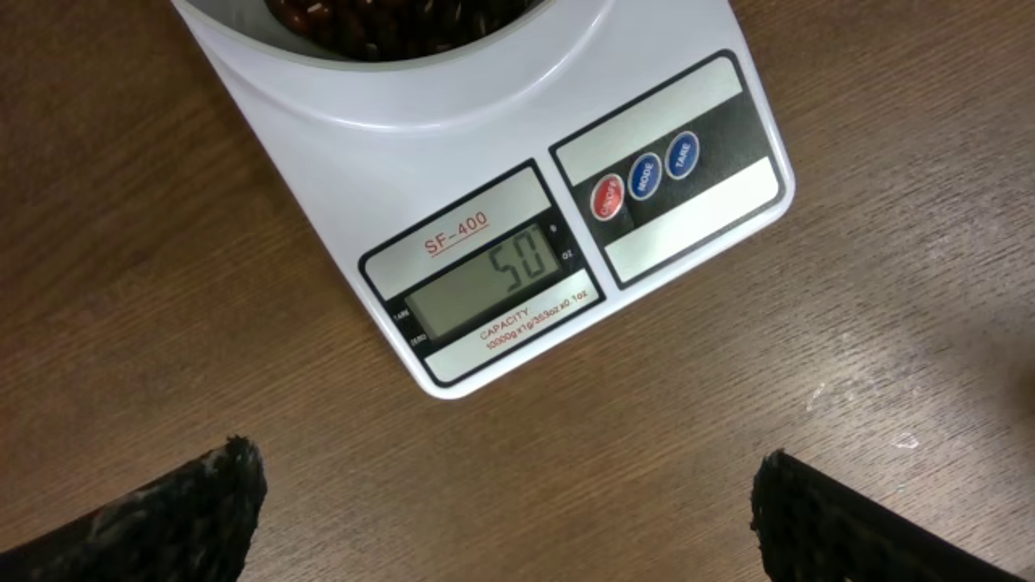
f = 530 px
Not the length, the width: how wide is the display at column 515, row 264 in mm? roughly 17 millimeters
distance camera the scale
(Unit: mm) roughly 172 millimeters
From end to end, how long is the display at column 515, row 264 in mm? roughly 52 millimeters
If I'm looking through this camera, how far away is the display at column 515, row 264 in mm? roughly 180 millimeters
